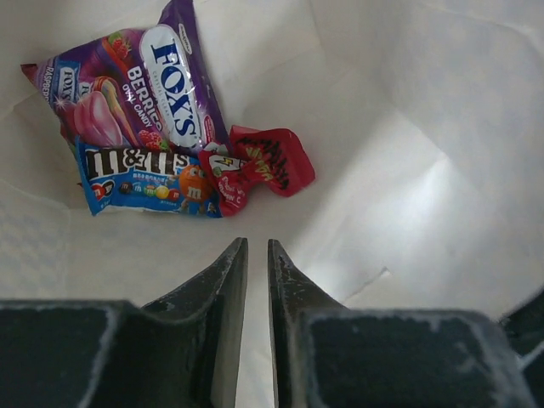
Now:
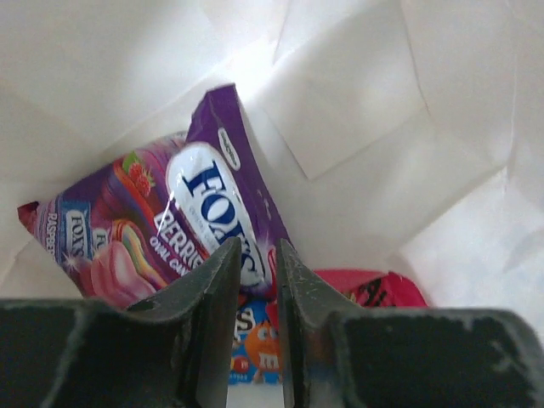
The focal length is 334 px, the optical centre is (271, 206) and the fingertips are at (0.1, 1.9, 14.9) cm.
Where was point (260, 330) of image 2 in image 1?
[192, 169]
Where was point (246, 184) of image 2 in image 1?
[195, 67]
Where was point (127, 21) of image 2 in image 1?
out of view
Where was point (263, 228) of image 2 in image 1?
[203, 101]
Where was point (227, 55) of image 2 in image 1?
out of view
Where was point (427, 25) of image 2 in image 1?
out of view
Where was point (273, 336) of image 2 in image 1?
[200, 175]
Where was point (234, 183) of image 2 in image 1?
[186, 62]
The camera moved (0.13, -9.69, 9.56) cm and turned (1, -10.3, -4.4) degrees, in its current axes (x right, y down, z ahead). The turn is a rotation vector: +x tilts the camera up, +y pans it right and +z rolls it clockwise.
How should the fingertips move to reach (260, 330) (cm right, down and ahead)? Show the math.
Same point in image 1: (192, 169)
Lens distortion: small
With the camera's turn undone = (192, 169) rotated by (-1, 10.3, 4.4) degrees = (256, 172)
Shift in y = 172 − 330 = -158 px
Pixels from centre = 172 − 206 = -34 px
Depth = (focal length × move down − pixels from centre × move ahead) / shift = (334 × (-9.69) − (-34) × 9.56) / (-158) = (-3236.46 − (-325.04)) / (-158) = -2911.42 / (-158) = 18.4 cm
Right of the camera = (x − centre x) × depth / focal length = (260 − 271) × 18.4 / 334 = -0.6 cm
Down from the camera = (y − centre y) × depth / focal length = (330 − 206) × 18.4 / 334 = 6.8 cm
From the fingertips = (right, down, depth) − fingertips = (-0.6, 6.8, 18.4) − (0.1, 1.9, 14.9) = (-0.7, 4.9, 3.5) cm
If I closed now, would that point be between the fingertips? no
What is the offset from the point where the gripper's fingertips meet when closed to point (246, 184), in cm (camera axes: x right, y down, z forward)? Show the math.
Same point in image 1: (195, 67)
Lens distortion: small
With the camera's turn undone = (195, 67) rotated by (-1, 10.3, 4.4) degrees = (267, 74)
Shift in y = 74 − 184 = -110 px
Pixels from centre = 74 − 206 = -132 px
Depth = (focal length × move down − pixels from centre × move ahead) / shift = (334 × (-9.69) − (-132) × 9.56) / (-110) = (-3236.46 − (-1261.92)) / (-110) = -1974.54 / (-110) = 18.0 cm
Right of the camera = (x − centre x) × depth / focal length = (246 − 271) × 18.0 / 334 = -1.3 cm
Down from the camera = (y − centre y) × depth / focal length = (184 − 206) × 18.0 / 334 = -1.2 cm
From the fingertips = (right, down, depth) − fingertips = (-1.3, -1.2, 18.0) − (0.1, 1.9, 14.9) = (-1.4, -3.1, 3.1) cm
If I closed now, would that point be between the fingertips? no
